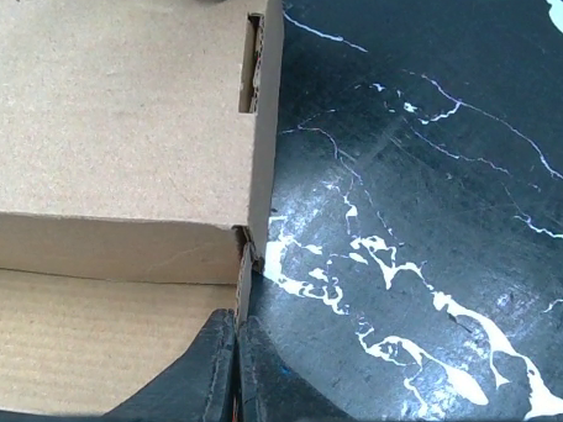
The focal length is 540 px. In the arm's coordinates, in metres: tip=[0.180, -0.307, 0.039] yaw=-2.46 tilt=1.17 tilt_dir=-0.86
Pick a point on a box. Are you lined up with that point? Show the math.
Box: at (5, 115)
Spot straight below the gripper: (242, 338)
Gap right in the image ≈ -0.059 m
Gap up in the image ≈ 0.051 m
Image right, in the arm's axes = (cos(yaw), sin(yaw)) = (cos(-2.46), sin(-2.46)) = (-0.777, -0.630)
Image up, in the arm's axes = (-sin(yaw), cos(yaw)) = (0.630, -0.777)
Move = gap right * image right + gap up * image up = -0.059 * (-0.777, -0.630) + 0.051 * (0.630, -0.777) = (0.078, -0.002) m
Goal = tip + move = (0.180, -0.307) + (0.078, -0.002) = (0.258, -0.309) m
Length of the move = sqrt(0.078^2 + (-0.002)^2) = 0.078 m
Lined up (within 0.02 m)? 0.078 >= 0.02, so no
